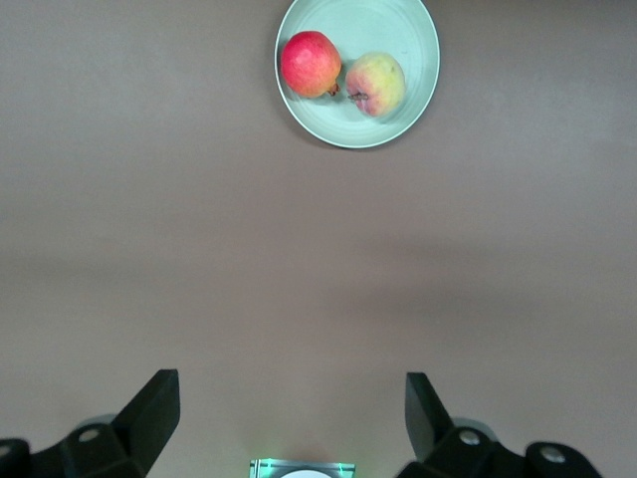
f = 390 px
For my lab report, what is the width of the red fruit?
approx. 7.5 centimeters
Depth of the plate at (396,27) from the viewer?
approx. 53.5 centimeters
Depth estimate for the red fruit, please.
approx. 46.6 centimeters
